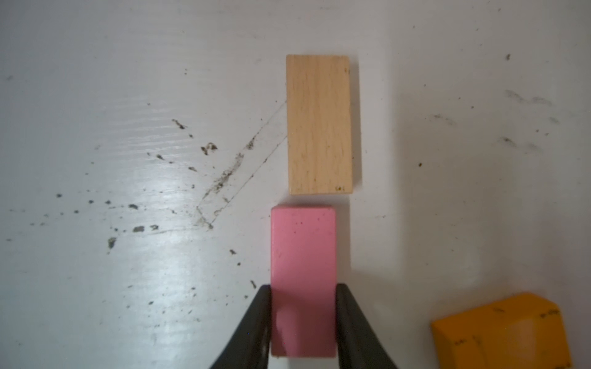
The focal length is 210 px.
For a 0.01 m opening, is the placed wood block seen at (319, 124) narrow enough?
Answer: No.
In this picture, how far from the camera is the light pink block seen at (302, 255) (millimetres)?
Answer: 88 mm.
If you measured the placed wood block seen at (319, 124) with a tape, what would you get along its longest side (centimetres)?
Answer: 5.8 cm.
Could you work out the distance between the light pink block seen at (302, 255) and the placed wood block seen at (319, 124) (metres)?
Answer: 0.054 m.
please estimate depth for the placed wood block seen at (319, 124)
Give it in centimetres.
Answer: 9.3 cm.
